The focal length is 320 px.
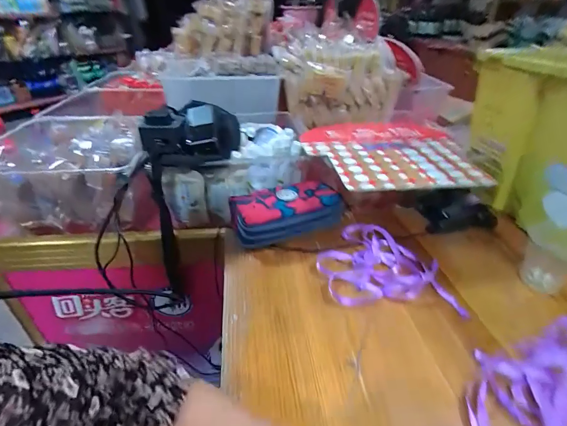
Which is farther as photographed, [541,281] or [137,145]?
[137,145]

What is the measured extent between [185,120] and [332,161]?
29.0 cm

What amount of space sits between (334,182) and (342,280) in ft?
0.638

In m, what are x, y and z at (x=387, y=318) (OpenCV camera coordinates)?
(0.122, 0.123, 0.381)

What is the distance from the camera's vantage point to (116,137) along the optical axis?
698mm

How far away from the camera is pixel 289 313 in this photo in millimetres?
384

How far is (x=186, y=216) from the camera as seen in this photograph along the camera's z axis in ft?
2.053

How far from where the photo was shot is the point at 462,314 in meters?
0.398

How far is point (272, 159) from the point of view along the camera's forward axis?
0.590 metres

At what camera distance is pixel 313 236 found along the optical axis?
1.650 feet

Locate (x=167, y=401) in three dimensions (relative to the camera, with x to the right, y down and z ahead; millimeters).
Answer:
(-89, 145, 249)

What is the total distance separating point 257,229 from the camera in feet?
1.613

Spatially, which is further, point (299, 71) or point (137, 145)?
point (299, 71)

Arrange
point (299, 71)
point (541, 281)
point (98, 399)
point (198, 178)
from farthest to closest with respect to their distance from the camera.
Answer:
point (299, 71)
point (198, 178)
point (541, 281)
point (98, 399)

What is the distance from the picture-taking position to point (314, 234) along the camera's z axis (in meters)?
0.506

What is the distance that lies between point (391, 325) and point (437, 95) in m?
1.025

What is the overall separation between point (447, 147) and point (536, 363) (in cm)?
37.0

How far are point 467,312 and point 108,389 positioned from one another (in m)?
0.391

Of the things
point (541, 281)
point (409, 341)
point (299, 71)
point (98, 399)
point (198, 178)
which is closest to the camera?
point (98, 399)

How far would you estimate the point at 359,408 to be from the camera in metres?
0.303

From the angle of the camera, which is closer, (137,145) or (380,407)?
(380,407)

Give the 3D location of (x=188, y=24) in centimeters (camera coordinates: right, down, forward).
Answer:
(-29.8, -59.0, 101.6)

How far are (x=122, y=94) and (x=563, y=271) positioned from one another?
4.842 feet
